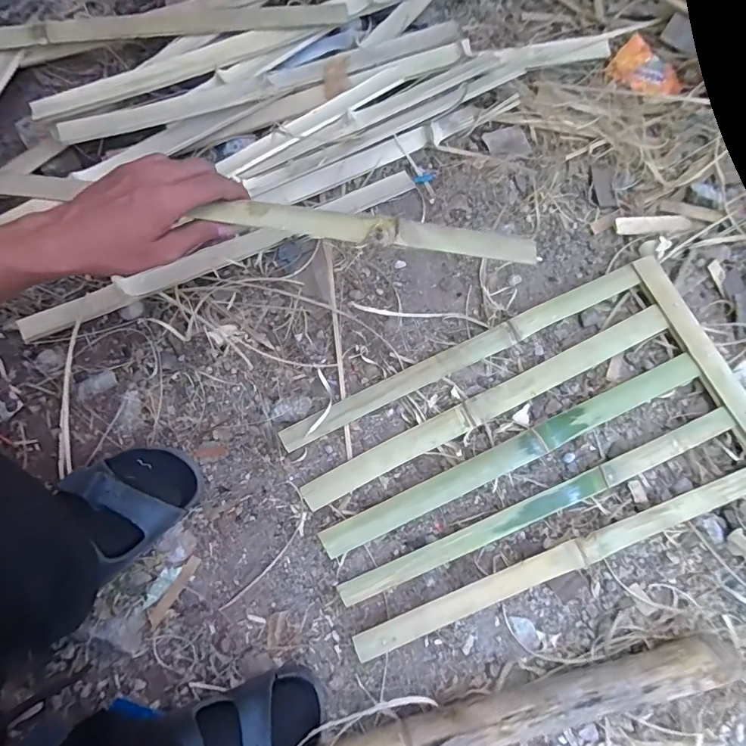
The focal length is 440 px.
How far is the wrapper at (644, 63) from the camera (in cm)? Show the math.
Opposite edges: (626, 41), (678, 94)
Real size ≈ 9.9 cm
Size in pixels = √((678 − 626)² + (94 − 41)²) = 74 px
Depth = focal length × real size ÷ size in pixels = 440 × 9.9 ÷ 74 = 58.9 cm
